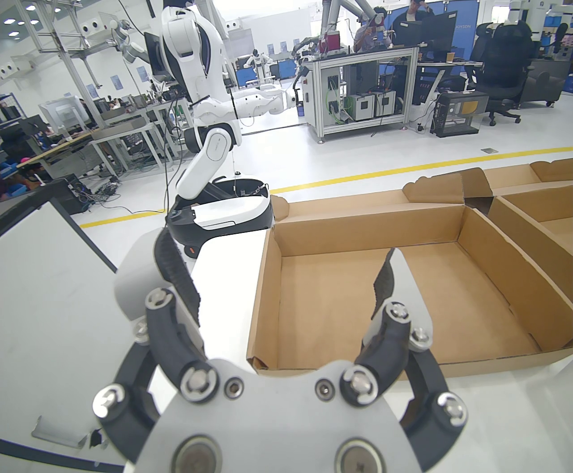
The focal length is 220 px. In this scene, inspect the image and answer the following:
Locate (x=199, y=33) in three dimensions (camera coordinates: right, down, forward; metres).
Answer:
(-0.339, -0.876, 0.853)

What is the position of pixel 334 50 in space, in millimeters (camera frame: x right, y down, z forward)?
(659, -2253, 2436)

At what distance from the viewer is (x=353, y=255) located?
0.369 meters

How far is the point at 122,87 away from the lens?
4019 millimetres

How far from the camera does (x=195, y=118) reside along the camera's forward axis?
1005 millimetres

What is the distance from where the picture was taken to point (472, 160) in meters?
1.947

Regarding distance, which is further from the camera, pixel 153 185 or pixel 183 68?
pixel 153 185

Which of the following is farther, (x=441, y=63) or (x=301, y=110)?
(x=301, y=110)

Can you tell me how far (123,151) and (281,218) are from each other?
424.0cm

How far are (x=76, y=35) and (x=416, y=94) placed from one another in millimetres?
4785

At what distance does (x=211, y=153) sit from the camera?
1.227m

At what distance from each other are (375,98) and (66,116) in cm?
431.9

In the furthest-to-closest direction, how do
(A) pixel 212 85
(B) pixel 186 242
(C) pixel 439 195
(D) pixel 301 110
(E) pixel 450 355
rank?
(D) pixel 301 110 > (B) pixel 186 242 > (A) pixel 212 85 > (C) pixel 439 195 > (E) pixel 450 355

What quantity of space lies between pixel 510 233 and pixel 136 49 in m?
3.722

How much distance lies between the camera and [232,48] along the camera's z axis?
4.233m

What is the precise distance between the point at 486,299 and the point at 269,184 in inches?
83.76

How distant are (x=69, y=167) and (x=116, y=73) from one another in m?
2.516

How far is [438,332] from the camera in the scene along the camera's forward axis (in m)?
0.247

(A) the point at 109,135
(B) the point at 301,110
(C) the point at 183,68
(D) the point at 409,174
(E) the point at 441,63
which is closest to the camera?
(C) the point at 183,68

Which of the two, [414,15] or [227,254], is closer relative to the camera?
[227,254]

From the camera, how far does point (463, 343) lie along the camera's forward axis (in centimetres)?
23.2

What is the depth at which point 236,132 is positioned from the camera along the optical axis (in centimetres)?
122.7

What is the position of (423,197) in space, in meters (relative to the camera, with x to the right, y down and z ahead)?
(0.306, -0.088, 0.445)
